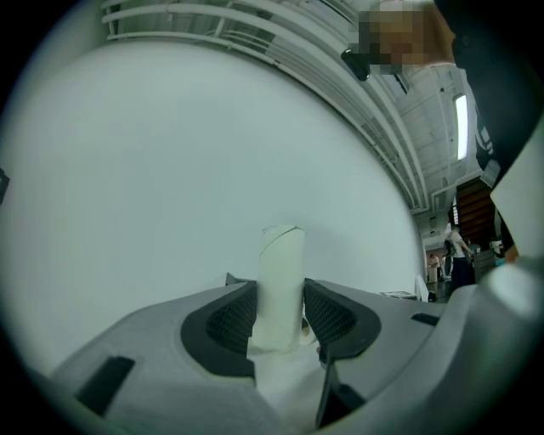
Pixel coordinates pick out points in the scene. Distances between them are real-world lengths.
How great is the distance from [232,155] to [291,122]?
0.420 meters

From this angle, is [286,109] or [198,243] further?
[286,109]

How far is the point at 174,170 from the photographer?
241 millimetres

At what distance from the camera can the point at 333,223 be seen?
0.455 meters

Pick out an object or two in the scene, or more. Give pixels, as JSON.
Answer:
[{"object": "cardboard tube", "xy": [280, 276]}]

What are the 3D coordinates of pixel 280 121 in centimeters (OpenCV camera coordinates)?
(2.8, -43.9, 50.5)

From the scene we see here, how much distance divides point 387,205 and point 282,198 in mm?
1232

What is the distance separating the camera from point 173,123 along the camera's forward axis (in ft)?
0.860

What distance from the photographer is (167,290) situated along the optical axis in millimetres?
175

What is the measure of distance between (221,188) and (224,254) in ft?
0.501

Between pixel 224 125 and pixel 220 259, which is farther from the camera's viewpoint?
pixel 224 125

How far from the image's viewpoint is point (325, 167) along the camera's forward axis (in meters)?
0.553

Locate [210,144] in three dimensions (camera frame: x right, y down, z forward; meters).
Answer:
(-0.176, -0.199, 0.304)

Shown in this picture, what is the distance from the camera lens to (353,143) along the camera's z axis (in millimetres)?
991

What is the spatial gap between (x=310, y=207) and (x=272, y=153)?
0.225 meters

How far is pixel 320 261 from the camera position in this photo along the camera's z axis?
0.370 m

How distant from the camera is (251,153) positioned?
362 millimetres

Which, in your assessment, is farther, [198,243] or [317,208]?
[317,208]
